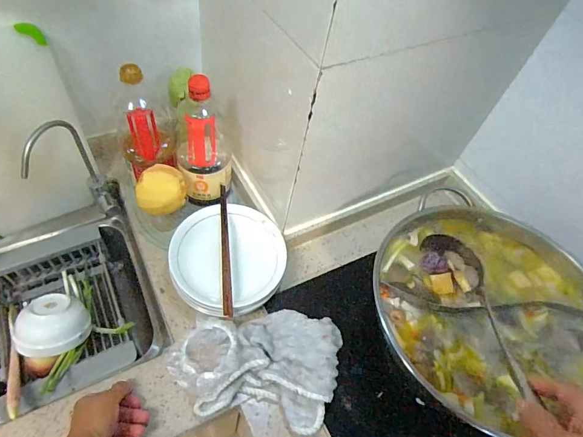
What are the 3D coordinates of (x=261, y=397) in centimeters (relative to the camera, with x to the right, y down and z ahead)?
(-4.7, 26.6, 54.9)

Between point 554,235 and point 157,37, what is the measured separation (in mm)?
808

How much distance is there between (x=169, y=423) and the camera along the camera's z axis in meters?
0.519

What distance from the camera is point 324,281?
67.7cm

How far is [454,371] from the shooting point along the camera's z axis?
0.486 m

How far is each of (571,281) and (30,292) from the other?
941mm

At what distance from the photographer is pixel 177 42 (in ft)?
2.352

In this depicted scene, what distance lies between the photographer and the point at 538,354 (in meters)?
0.515

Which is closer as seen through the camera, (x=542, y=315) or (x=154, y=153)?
(x=542, y=315)

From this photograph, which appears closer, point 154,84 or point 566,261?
point 566,261

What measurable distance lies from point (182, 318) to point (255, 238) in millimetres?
184

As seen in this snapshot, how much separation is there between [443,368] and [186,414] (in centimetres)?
35.6

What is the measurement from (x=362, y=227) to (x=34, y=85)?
66.8 centimetres

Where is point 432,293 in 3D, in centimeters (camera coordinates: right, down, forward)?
(19.5, 10.6, 54.6)

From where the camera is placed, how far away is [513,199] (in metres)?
0.742

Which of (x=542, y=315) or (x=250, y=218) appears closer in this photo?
(x=542, y=315)

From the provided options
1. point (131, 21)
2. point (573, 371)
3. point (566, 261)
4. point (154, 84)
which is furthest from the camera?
point (154, 84)

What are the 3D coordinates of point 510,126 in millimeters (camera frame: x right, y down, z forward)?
(387, -164, 711)

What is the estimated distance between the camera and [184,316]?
599mm

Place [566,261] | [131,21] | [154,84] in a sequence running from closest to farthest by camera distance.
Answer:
[566,261] → [131,21] → [154,84]

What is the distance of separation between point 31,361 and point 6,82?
0.483 metres

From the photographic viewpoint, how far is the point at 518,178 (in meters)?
0.725

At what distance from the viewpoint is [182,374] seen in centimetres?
54.9
